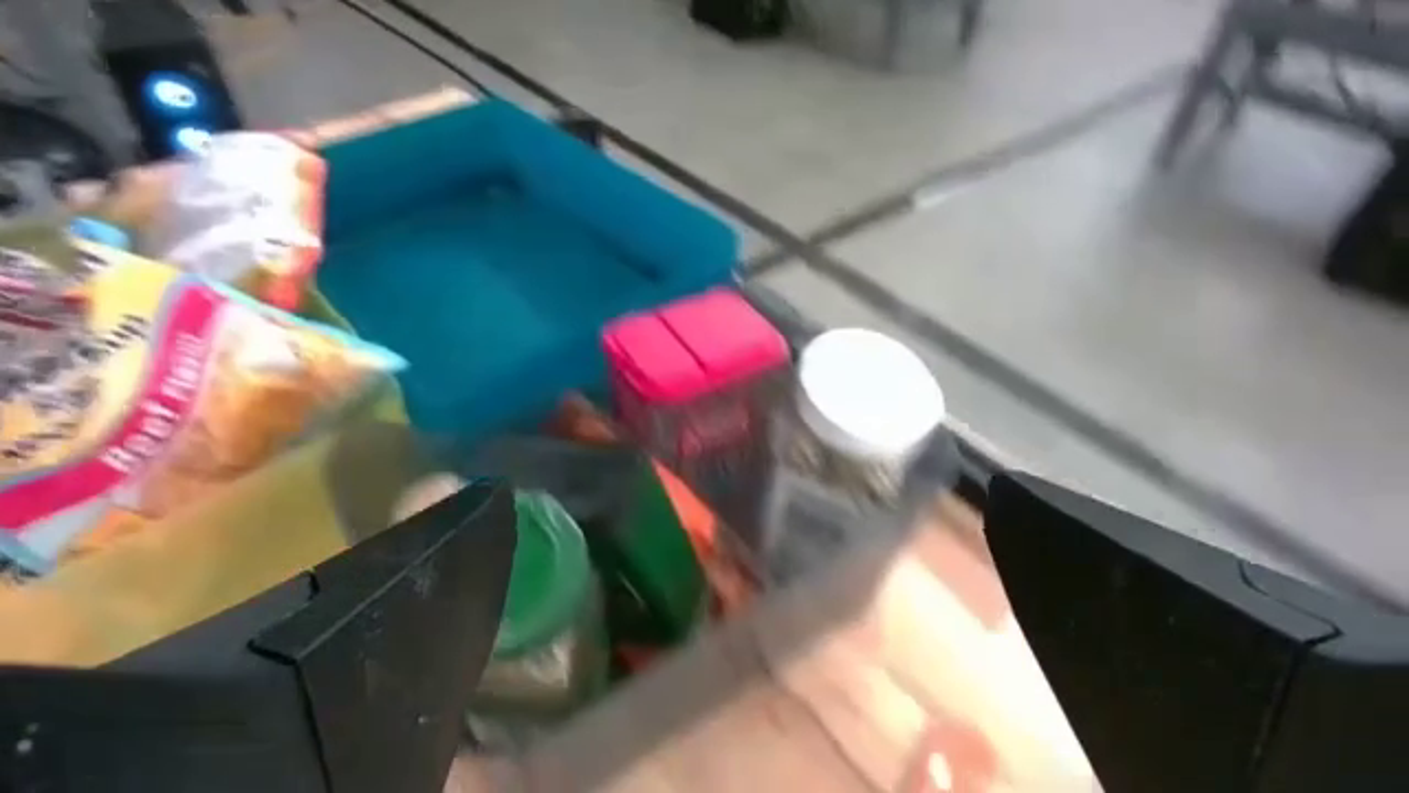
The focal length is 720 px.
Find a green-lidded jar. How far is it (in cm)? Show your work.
Location: (544, 672)
Endpoints: (532, 723), (574, 525)
Span in pixels = sqrt((574 - 532)**2 + (723 - 525)**2) = 202 px
Physical span ~ 5.6 cm
Distance from the camera = focal length * physical span / span in pixels = 720 * 5.6 / 202 = 20.0 cm
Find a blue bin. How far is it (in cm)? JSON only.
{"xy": [507, 241], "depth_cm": 48.7}
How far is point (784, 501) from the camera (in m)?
0.256
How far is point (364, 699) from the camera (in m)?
0.066
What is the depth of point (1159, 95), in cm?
298.0
